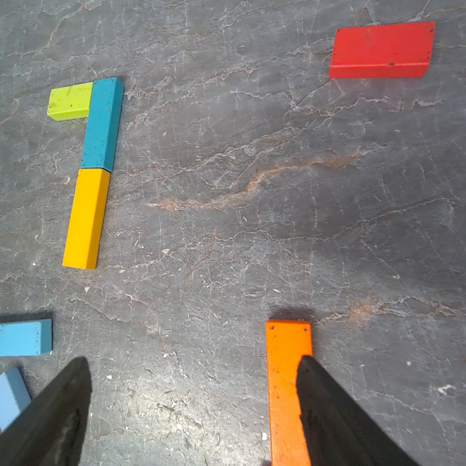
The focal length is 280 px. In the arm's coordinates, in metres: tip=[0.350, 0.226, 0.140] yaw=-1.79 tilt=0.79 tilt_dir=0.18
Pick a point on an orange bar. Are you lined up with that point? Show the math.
Orange bar: pixel (287, 368)
Spot straight below the gripper: (258, 335)
Offset right in the image ~ 0.021 m
Offset up in the image ~ -0.017 m
Image right, in the arm's axes = (cos(yaw), sin(yaw)) = (cos(-1.79), sin(-1.79)) = (-0.217, -0.976)
Image up, in the arm's axes = (-sin(yaw), cos(yaw)) = (0.976, -0.217)
Move = offset right * image right + offset up * image up = 0.021 * (-0.217, -0.976) + (-0.017) * (0.976, -0.217) = (-0.021, -0.017) m
New position = tip + move = (0.350, 0.226) + (-0.021, -0.017) = (0.329, 0.209) m
Distance to move = sqrt((-0.021)**2 + (-0.017)**2) = 0.027 m
Lined up (within 0.02 m)? 0.027 >= 0.02, so no
